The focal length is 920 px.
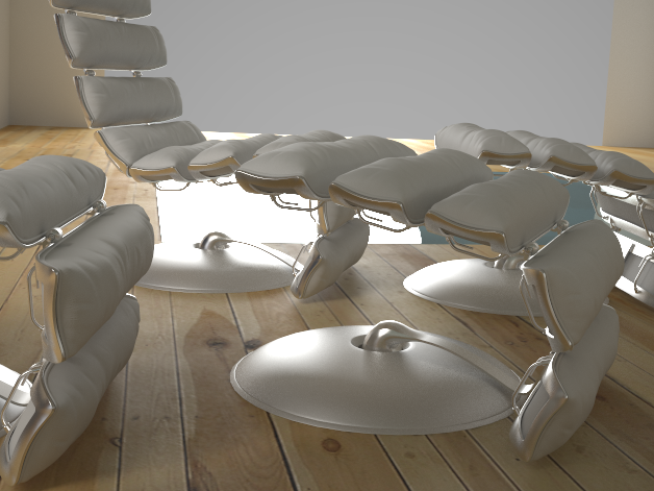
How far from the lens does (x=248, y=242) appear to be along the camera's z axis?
254 cm

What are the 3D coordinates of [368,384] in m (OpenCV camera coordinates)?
(0.07, 0.23, 1.55)

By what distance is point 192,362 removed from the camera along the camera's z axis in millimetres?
1782

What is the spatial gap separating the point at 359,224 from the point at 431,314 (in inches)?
20.9

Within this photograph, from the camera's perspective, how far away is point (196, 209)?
12.0ft

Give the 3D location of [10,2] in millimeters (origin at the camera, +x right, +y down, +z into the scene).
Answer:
(-2524, -1941, 7390)

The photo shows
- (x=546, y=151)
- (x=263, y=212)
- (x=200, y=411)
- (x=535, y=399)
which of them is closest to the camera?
(x=535, y=399)

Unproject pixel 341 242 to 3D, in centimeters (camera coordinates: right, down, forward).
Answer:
(4, -1, 241)

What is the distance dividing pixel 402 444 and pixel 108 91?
1.32m

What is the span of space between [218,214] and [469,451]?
7.42 ft

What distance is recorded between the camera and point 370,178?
1400 millimetres

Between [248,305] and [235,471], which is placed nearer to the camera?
[235,471]

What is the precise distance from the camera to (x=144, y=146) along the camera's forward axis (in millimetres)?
2363

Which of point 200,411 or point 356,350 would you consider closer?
point 200,411

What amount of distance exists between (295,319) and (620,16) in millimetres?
7267

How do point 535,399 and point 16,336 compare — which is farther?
point 16,336

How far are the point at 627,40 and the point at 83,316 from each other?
8158 millimetres

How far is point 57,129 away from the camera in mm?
7311

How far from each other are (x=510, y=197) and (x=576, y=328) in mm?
233

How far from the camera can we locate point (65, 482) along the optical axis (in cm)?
127

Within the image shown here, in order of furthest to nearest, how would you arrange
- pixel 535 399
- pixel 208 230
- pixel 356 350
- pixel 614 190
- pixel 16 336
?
pixel 208 230 → pixel 614 190 → pixel 16 336 → pixel 356 350 → pixel 535 399

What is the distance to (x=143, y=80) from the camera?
8.42ft

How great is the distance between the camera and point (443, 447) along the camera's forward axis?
1.43 metres
